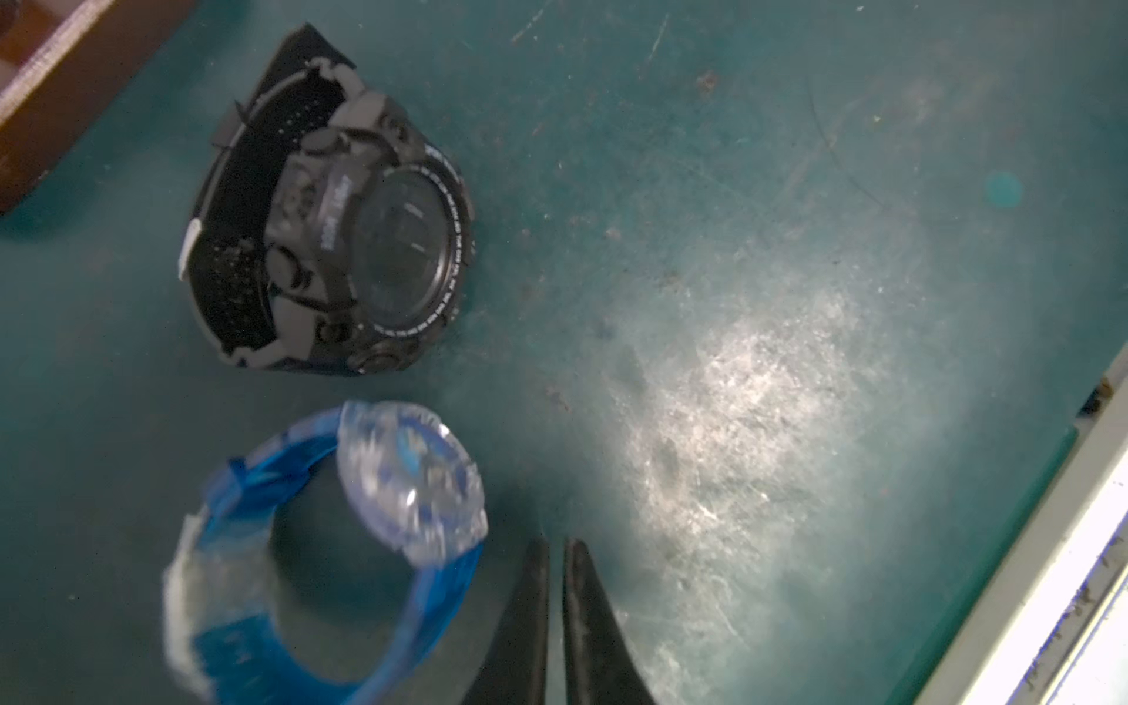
To bring the camera into contact with one of the blue watch at (329,549) or the black watch at (341,225), which needs more travel?
the blue watch

In a depth map where nearer surfaces are rendered brighter, which of the blue watch at (329,549) or the black watch at (341,225) would appear brighter?
the black watch

